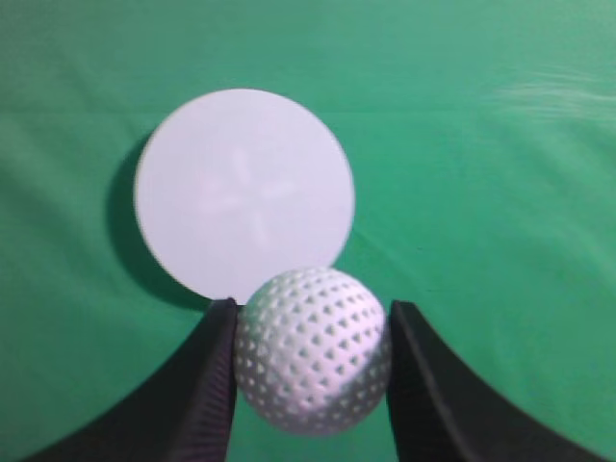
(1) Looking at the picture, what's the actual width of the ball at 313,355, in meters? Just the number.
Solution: 0.034
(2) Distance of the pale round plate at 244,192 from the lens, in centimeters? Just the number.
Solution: 26.2
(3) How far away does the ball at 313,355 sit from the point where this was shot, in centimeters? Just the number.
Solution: 9.8
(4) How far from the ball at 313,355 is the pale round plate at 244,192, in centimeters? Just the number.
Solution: 17.3
